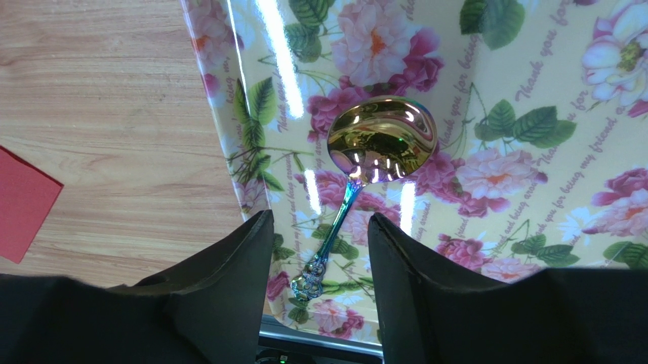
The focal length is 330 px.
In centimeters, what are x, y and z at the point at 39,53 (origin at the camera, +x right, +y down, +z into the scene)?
(-14.3, -6.5, 16.5)

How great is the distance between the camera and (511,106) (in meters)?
0.13

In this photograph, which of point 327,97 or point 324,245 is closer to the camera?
point 327,97

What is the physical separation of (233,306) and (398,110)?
0.09m

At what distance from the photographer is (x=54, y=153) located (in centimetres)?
21.7

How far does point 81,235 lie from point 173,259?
8.7 cm

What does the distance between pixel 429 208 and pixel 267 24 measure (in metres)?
0.12

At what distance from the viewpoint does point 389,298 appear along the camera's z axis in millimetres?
98

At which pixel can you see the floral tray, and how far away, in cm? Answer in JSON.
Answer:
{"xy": [532, 228], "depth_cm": 17.0}

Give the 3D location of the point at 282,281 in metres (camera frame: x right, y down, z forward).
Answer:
(-0.030, 0.080, 0.257)

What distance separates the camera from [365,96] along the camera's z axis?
0.14 m

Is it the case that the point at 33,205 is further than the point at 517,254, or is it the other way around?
the point at 33,205

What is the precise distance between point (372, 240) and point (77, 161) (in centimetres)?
20.6

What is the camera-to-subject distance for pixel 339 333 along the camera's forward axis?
0.904 feet

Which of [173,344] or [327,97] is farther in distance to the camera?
[327,97]

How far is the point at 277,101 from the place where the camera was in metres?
0.15

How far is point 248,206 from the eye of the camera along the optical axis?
0.618ft

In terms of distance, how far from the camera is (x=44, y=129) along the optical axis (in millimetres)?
203

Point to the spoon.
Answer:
(351, 190)
